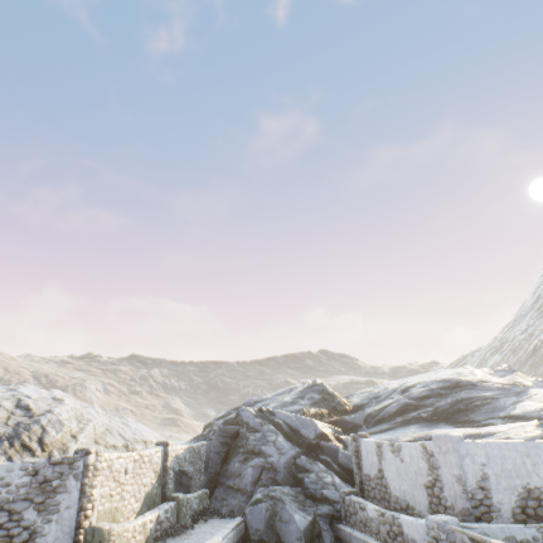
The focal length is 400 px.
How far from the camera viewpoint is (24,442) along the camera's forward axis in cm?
1861

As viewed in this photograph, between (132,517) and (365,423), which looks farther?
(365,423)

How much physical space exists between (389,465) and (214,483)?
397 inches

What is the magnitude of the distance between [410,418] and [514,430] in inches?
326

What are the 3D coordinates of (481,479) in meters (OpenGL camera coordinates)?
(6.19, -6.13, -12.94)

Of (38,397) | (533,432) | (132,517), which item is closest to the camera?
(132,517)

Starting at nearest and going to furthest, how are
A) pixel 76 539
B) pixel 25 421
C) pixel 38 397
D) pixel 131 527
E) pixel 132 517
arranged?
pixel 76 539
pixel 131 527
pixel 132 517
pixel 25 421
pixel 38 397

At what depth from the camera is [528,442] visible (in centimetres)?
1346

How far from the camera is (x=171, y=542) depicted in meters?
15.5

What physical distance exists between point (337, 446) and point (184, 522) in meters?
7.69

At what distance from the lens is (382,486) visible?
16563mm

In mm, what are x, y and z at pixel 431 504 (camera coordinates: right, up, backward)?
(4986, -7310, -13761)

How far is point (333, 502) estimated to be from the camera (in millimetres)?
18204

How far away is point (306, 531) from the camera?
56.2 feet

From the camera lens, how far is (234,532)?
1685cm

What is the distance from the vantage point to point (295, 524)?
56.2 feet

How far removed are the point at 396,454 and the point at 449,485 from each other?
2845 mm

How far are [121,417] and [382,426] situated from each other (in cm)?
1814

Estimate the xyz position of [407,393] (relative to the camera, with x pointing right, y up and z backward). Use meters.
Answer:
(9.06, -8.18, -28.60)

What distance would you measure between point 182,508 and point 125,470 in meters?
3.83

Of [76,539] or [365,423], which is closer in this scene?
[76,539]

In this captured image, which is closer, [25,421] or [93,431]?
[25,421]

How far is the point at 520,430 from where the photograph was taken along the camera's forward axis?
18.0 metres
